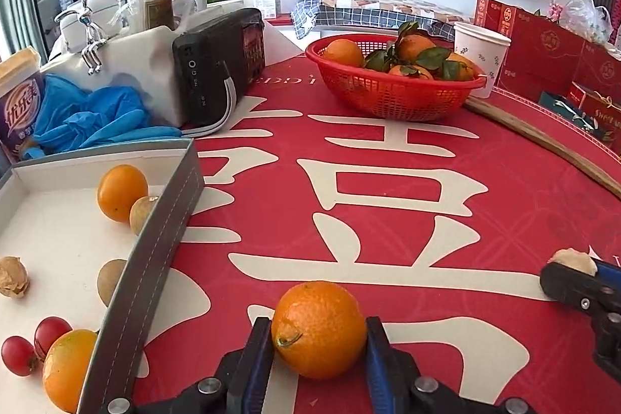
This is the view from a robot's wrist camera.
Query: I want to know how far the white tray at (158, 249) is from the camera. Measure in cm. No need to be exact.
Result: about 14 cm
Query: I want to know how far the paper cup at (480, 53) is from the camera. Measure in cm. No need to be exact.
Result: about 26 cm
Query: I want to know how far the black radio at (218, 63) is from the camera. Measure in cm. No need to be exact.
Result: about 19 cm
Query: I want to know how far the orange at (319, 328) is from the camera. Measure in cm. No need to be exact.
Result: about 9 cm
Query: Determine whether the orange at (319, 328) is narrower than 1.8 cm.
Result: no
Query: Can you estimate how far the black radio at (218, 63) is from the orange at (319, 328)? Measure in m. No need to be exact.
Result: about 0.20 m
